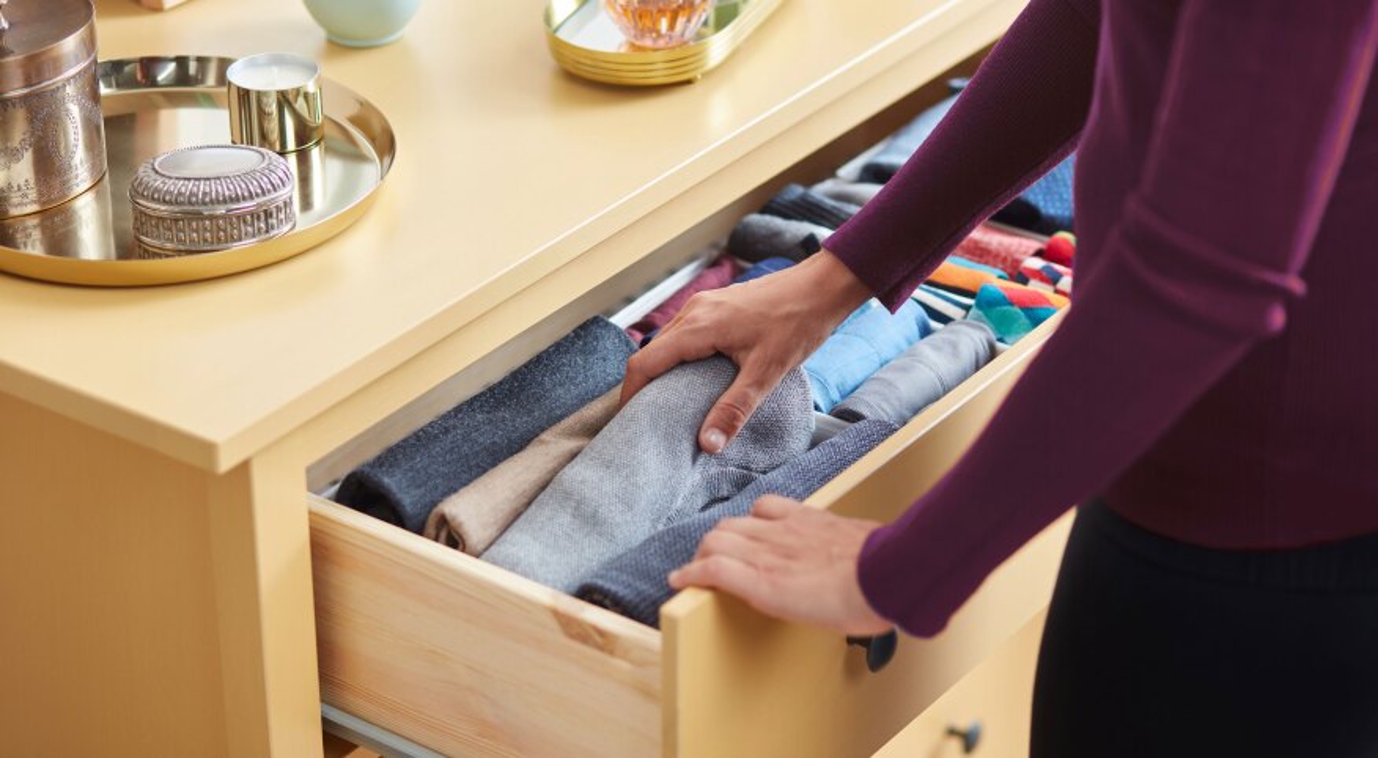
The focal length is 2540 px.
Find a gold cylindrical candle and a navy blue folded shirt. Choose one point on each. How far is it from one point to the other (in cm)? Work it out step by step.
Gold cylindrical candle: pixel (276, 103), depth ≈ 147.9 cm
Navy blue folded shirt: pixel (490, 425), depth ≈ 152.5 cm
Offset across the image ≈ 22.4 cm
Depth offset = 152.5 - 147.9 = 4.6 cm
Distance = √(offset across the image² + depth offset²) = √(22.4² + 4.6²) = 22.9 cm
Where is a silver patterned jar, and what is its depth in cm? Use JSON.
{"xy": [211, 200], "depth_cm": 136.9}
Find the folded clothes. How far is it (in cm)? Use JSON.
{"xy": [650, 472], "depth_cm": 145.6}
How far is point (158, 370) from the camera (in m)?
1.282
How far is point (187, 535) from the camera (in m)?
1.380
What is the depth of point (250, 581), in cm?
132.4
